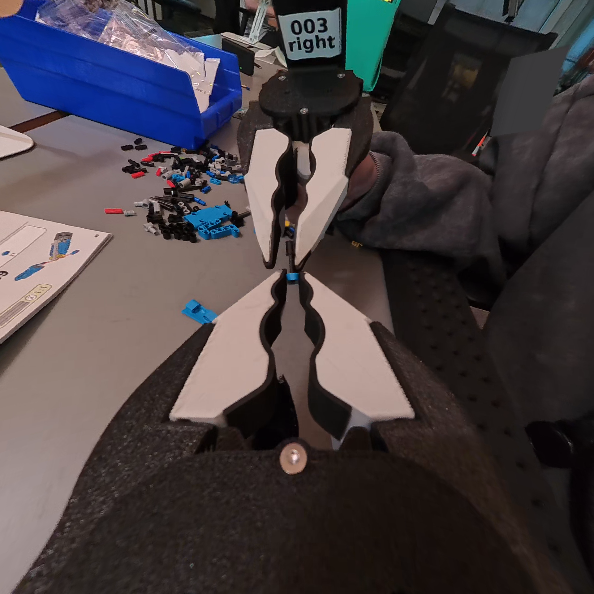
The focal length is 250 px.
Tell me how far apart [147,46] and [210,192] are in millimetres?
260

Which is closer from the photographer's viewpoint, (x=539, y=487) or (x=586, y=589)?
(x=586, y=589)

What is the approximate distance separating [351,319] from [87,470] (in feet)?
0.282

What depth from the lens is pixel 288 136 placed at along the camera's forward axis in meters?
0.169

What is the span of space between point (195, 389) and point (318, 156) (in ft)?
0.496

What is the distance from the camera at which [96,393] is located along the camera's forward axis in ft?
0.545

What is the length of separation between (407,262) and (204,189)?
0.282 m

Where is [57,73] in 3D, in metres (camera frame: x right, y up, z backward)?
(-0.328, 0.307, -0.342)

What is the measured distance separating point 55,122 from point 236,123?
0.297 metres

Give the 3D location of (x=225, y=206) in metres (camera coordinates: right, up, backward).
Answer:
(-0.091, 0.116, -0.317)

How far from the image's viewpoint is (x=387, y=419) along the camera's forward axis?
0.207 ft

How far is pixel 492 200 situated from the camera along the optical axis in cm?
28.3

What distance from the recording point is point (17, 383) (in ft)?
0.523

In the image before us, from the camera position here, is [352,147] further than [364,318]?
Yes

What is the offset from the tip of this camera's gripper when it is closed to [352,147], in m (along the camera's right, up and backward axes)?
(0.035, 0.080, -0.005)

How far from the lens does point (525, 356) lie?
0.777ft

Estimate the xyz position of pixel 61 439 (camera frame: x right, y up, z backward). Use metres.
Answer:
(-0.139, -0.084, -0.147)

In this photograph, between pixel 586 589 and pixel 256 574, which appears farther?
pixel 586 589

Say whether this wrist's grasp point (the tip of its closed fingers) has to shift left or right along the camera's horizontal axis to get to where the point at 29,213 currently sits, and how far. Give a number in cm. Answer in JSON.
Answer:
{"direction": "left", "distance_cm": 26.6}

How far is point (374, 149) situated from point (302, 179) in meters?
0.137

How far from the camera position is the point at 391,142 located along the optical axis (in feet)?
0.908

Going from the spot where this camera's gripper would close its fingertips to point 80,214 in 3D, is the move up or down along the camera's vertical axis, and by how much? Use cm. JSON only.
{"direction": "up", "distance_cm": 7.3}

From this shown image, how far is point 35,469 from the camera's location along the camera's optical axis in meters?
0.137

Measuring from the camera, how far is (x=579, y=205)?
0.224 metres

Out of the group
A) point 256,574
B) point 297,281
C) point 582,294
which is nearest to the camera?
point 256,574

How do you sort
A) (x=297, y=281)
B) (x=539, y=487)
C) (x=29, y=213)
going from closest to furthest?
1. (x=297, y=281)
2. (x=539, y=487)
3. (x=29, y=213)

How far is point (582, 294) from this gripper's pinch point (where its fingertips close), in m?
0.248
